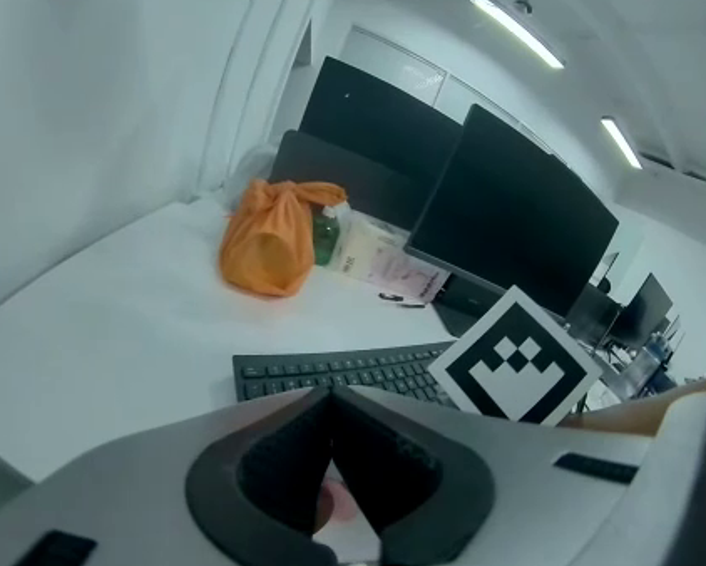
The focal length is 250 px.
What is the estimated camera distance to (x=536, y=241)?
0.51 metres

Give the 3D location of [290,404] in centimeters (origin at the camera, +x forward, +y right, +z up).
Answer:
(9.0, -2.3, -4.6)

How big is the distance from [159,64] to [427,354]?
0.69 m

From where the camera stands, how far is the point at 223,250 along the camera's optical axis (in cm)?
36.5

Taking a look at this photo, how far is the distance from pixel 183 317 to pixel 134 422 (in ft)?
0.48

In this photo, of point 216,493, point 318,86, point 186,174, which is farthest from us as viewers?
point 186,174

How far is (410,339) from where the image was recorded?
1.521ft

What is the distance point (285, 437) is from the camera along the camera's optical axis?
0.07 m

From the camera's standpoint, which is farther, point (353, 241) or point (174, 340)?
point (353, 241)

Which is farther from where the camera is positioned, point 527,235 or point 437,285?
point 437,285

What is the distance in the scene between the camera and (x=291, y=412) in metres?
0.08

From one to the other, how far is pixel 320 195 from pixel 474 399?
407 millimetres

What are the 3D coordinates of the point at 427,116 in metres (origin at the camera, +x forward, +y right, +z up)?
(0.591, 0.207, 0.441)

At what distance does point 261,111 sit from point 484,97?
2.77 meters

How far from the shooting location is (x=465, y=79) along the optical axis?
7.518 feet

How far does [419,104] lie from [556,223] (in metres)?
0.45

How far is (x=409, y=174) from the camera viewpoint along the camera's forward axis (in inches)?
26.34

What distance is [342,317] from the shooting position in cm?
42.8

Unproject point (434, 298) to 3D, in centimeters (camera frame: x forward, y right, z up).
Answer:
(65.7, 21.3, -4.3)

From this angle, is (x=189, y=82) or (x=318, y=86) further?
(x=318, y=86)

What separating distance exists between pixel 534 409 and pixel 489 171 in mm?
473

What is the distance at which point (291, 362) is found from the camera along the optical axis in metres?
0.26

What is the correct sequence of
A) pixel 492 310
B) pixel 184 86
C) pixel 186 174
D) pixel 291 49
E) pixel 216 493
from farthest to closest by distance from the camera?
pixel 291 49 > pixel 186 174 > pixel 184 86 > pixel 492 310 > pixel 216 493
